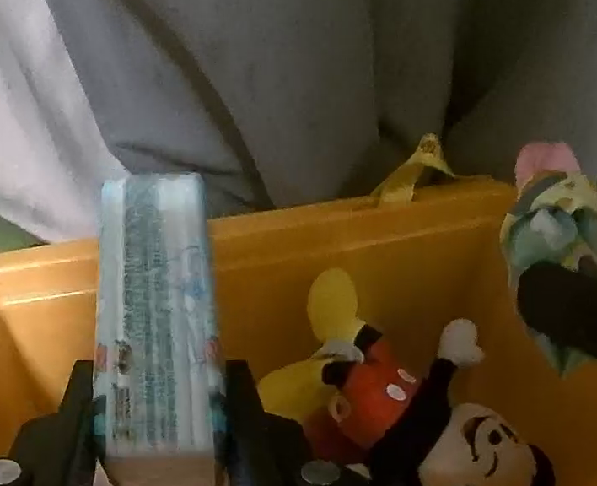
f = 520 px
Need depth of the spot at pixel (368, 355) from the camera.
8.8 inches
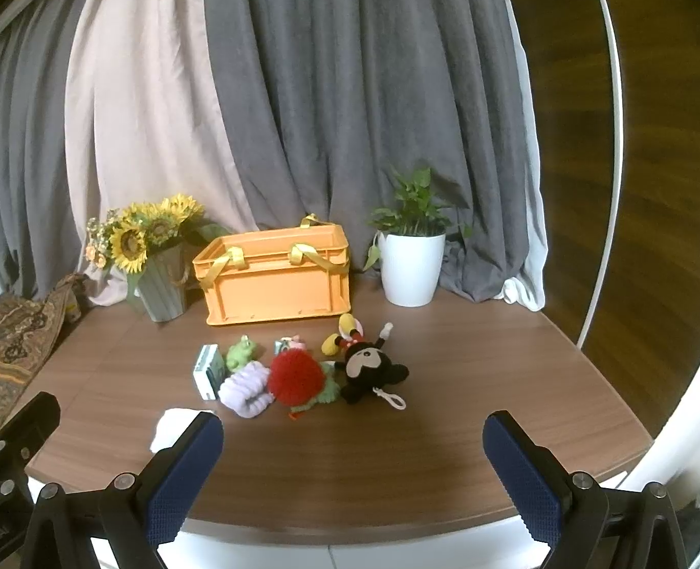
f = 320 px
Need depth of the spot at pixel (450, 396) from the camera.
15.7 inches
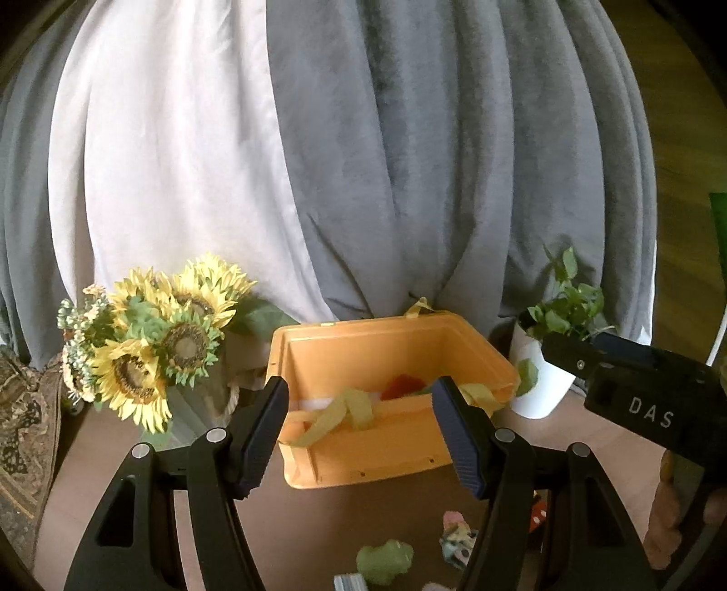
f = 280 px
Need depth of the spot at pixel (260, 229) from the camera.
13.8 inches
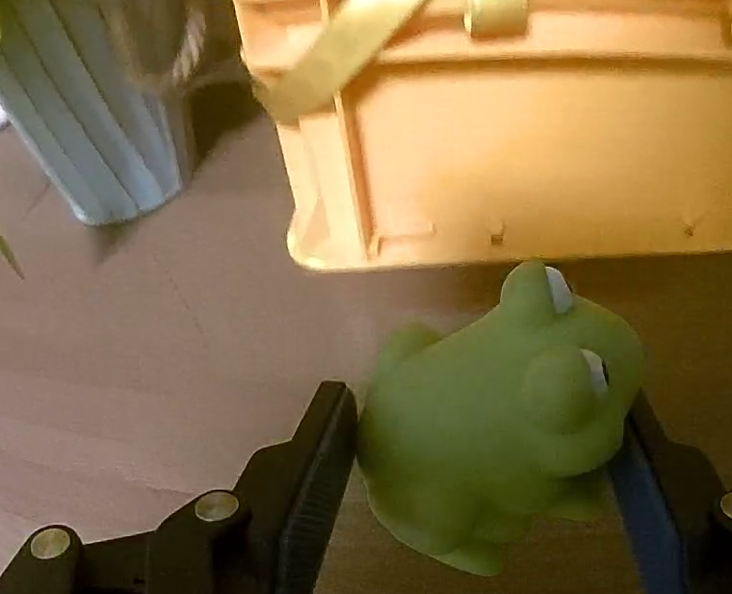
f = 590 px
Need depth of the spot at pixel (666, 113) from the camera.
8.2 inches
